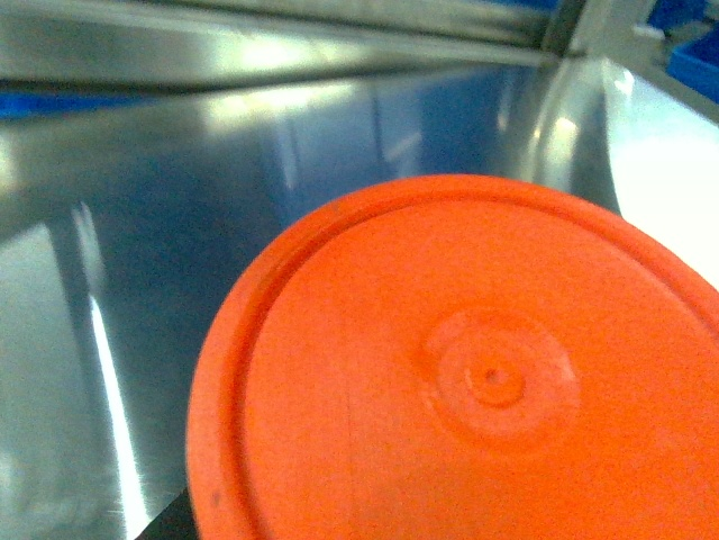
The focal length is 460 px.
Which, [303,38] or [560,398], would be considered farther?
[303,38]

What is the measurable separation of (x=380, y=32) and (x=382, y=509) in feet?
1.338

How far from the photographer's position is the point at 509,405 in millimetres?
72

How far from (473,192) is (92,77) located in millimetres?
327

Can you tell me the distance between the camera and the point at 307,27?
13.87 inches

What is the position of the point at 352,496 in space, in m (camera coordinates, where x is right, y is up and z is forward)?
(-0.002, -0.031, 0.065)

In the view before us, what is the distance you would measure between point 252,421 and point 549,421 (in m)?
0.048

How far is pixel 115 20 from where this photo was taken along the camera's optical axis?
291 millimetres

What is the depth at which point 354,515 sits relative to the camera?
0.063 meters

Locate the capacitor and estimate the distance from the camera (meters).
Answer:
(472, 372), 0.075 meters

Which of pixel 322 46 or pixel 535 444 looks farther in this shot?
pixel 322 46

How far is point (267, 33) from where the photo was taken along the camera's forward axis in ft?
1.102

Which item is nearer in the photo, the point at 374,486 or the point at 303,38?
the point at 374,486

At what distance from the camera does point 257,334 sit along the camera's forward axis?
0.079 m

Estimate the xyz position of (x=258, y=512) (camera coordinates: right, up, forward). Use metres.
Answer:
(-0.015, -0.033, 0.063)

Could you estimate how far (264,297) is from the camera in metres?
0.081

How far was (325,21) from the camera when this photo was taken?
376 mm

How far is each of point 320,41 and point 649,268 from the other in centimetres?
34.3
